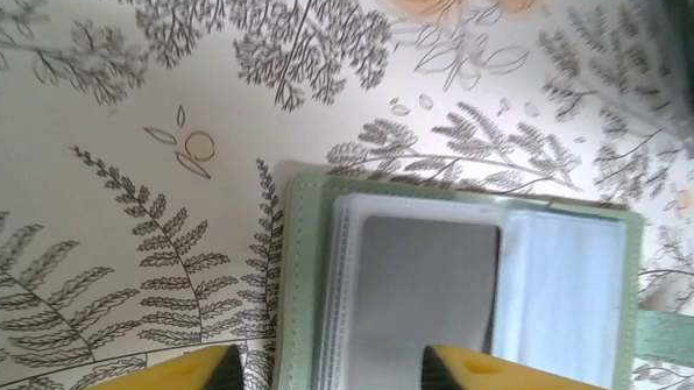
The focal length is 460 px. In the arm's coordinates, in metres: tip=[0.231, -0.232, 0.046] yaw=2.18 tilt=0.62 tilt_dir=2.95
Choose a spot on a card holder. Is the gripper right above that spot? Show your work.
Card holder: pixel (299, 270)
Spot straight below the gripper: (280, 325)
Error right in the picture ≈ 0.007 m
Error up in the picture ≈ 0.013 m
Picture right, in the arm's axes = (cos(yaw), sin(yaw)) = (cos(2.18), sin(2.18)) = (-0.572, 0.820)
Picture up, in the arm's axes = (-sin(yaw), cos(yaw)) = (-0.820, -0.572)
Move = error right × picture right + error up × picture up = 0.007 × (-0.572, 0.820) + 0.013 × (-0.820, -0.572) = (-0.015, -0.002) m
New position = tip + move = (0.231, -0.232) + (-0.015, -0.002) = (0.216, -0.234) m
Distance to move = √((-0.015)² + (-0.002)²) = 0.015 m
Lined up (within 0.02 m)? 0.015 < 0.02, so yes
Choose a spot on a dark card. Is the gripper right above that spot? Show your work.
Dark card: pixel (429, 305)
Spot straight below the gripper: (280, 325)
Error right in the picture ≈ 0.045 m
Error up in the picture ≈ 0.000 m
Picture right, in the arm's axes = (cos(yaw), sin(yaw)) = (cos(2.18), sin(2.18)) = (-0.572, 0.820)
Picture up, in the arm's axes = (-sin(yaw), cos(yaw)) = (-0.820, -0.572)
Move = error right × picture right + error up × picture up = 0.045 × (-0.572, 0.820) + 0.000 × (-0.820, -0.572) = (-0.026, 0.037) m
New position = tip + move = (0.231, -0.232) + (-0.026, 0.037) = (0.205, -0.195) m
Distance to move = √((-0.026)² + 0.037²) = 0.045 m
Lined up (within 0.02 m)? 0.045 ≥ 0.02, so no
